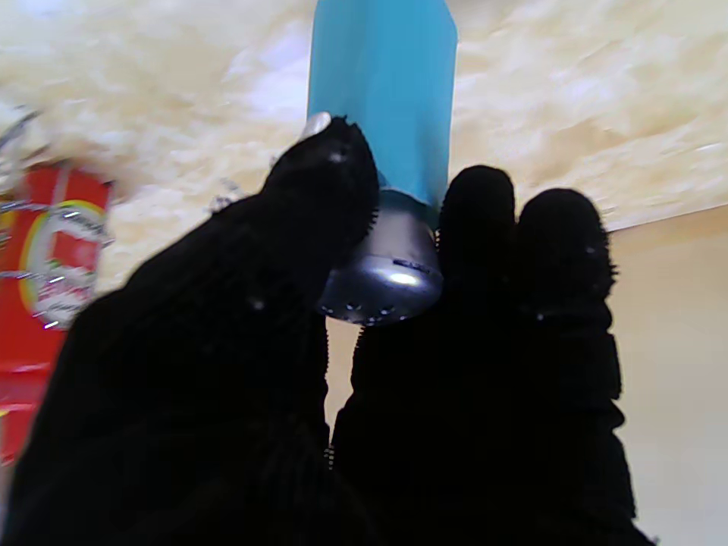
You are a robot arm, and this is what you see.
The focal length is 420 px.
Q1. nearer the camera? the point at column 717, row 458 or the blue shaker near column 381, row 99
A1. The blue shaker near column 381, row 99.

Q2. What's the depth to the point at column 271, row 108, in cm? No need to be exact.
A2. 21 centimetres.

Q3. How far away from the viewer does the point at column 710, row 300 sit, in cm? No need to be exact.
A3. 33 centimetres.

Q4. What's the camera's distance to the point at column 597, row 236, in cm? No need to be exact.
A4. 10 centimetres.

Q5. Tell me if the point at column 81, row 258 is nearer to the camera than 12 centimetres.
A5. No.

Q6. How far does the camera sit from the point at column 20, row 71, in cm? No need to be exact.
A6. 18 centimetres.

